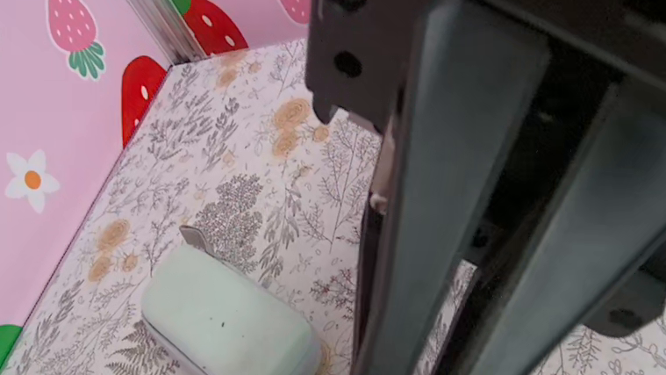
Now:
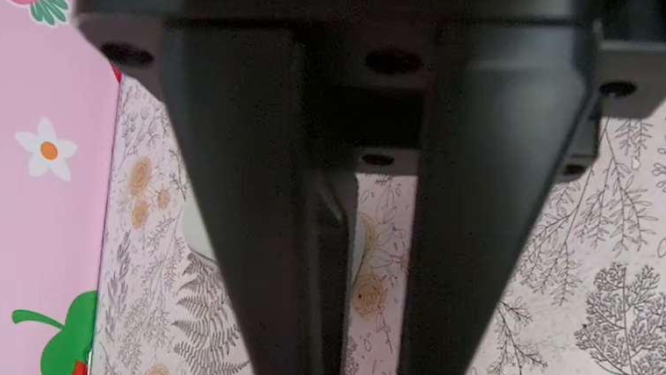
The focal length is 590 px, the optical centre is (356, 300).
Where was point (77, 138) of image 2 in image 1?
[64, 179]
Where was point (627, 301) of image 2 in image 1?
out of view
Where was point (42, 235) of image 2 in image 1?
out of view
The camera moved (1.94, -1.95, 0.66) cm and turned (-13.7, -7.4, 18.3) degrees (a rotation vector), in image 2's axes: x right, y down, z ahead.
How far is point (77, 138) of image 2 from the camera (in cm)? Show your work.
In image 1: (64, 179)
Lens distortion: small, but non-square pixels can throw off triangulation
Depth ≈ 66.8 cm
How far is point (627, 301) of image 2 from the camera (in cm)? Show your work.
In image 1: out of view, so can't triangulate
Depth ≈ 30.7 cm
